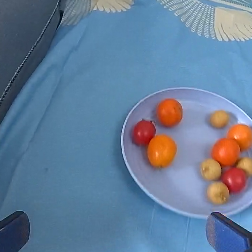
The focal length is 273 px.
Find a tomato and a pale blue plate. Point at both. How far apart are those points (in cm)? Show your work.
Tomato: pixel (144, 132), depth ≈ 33.5 cm
Pale blue plate: pixel (178, 200), depth ≈ 30.7 cm
Difference in the image plane ≈ 9.0 cm
Depth difference = 33.5 - 30.7 = 2.8 cm
Total distance = sqrt(difference in the image plane^2 + depth difference^2) = sqrt(9.0^2 + 2.8^2) = 9.4 cm
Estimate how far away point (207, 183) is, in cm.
32.0
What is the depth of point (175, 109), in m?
0.35
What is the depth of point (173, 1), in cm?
52.4
